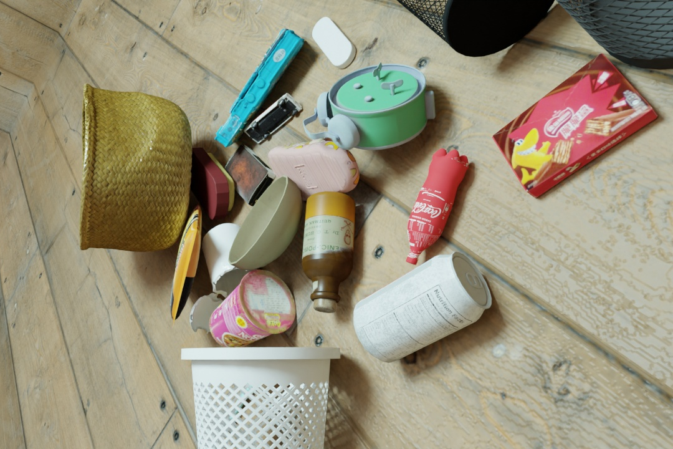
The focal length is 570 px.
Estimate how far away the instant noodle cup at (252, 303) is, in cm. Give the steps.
Endpoints: (209, 319), (295, 319)
Physical size ≈ 12.7 cm
Size in the image = 295 − 209 = 86 px
Depth = focal length × physical size / size in the image = 570 × 12.7 / 86 = 84.2 cm
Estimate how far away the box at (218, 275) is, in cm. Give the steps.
Endpoints: (227, 223), (208, 332)
Physical size ≈ 17.9 cm
Size in the image = √((227 − 208)² + (332 − 223)²) = 111 px
Depth = focal length × physical size / size in the image = 570 × 17.9 / 111 = 91.9 cm
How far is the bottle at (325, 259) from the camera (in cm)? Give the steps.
Endpoints: (331, 192), (323, 312)
Physical size ≈ 16.1 cm
Size in the image = √((331 − 323)² + (312 − 192)²) = 120 px
Depth = focal length × physical size / size in the image = 570 × 16.1 / 120 = 76.5 cm
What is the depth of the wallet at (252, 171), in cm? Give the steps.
Endpoints: (230, 157), (263, 192)
Physical size ≈ 8.4 cm
Size in the image = √((263 − 230)² + (192 − 157)²) = 48 px
Depth = focal length × physical size / size in the image = 570 × 8.4 / 48 = 99.8 cm
